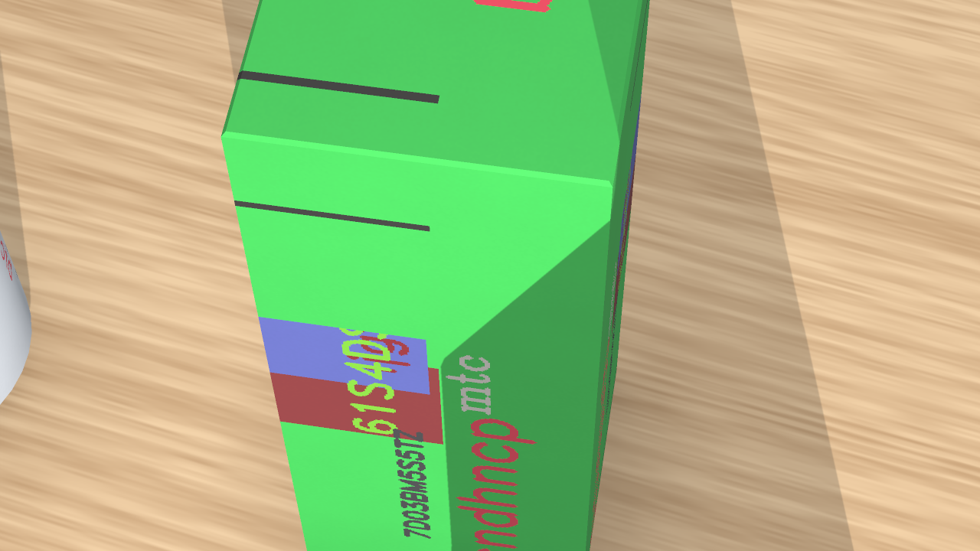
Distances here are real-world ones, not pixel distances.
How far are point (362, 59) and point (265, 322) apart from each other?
73 millimetres

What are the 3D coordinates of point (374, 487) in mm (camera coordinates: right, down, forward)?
(-27, 50, 485)

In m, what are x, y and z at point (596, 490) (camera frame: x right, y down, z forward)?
(0.027, 0.054, 0.517)

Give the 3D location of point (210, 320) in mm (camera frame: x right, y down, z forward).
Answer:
(-78, 12, 573)

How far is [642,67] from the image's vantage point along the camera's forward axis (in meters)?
0.44

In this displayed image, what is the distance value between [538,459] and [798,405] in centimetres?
12.3

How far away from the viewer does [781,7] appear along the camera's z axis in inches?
24.77

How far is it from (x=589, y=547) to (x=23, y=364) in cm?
16.1

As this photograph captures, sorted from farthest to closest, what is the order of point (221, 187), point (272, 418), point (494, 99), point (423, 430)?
point (221, 187) > point (272, 418) > point (423, 430) > point (494, 99)

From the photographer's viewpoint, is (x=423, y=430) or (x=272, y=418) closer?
(x=423, y=430)

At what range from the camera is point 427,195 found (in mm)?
374

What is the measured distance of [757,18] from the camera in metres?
0.63

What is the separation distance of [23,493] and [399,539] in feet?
0.35

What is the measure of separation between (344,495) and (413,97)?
148 millimetres

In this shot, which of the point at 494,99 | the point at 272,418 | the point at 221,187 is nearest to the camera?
the point at 494,99

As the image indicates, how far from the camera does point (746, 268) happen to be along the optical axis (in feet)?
1.90

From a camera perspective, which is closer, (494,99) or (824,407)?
(494,99)

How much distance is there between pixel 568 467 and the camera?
460mm

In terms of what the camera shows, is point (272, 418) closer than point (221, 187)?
Yes

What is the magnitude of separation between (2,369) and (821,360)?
0.725 ft

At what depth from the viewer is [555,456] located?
1.496 ft

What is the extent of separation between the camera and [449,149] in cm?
36.6

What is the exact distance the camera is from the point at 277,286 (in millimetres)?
412
